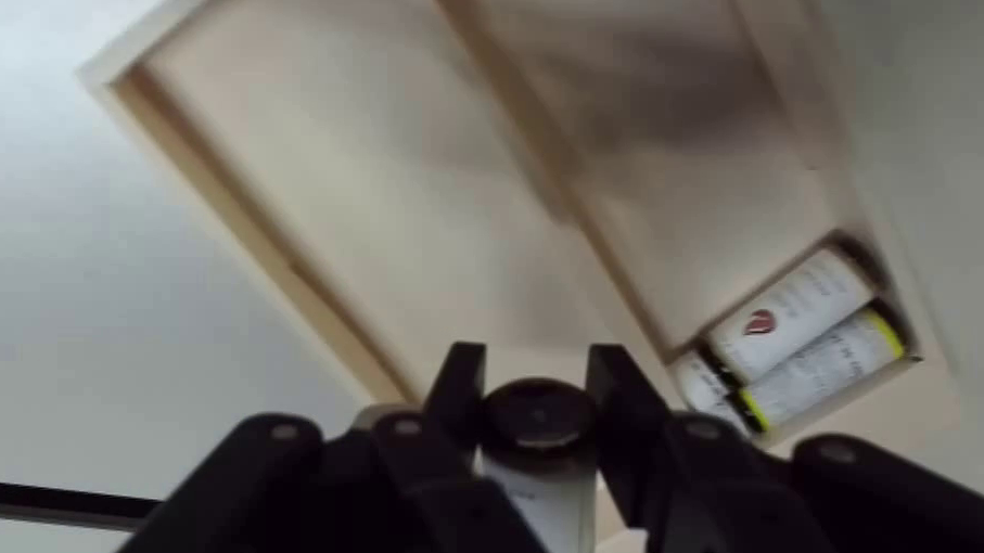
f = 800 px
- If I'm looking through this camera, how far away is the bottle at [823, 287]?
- Roughly 28.0 cm.
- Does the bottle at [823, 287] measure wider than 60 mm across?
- No.
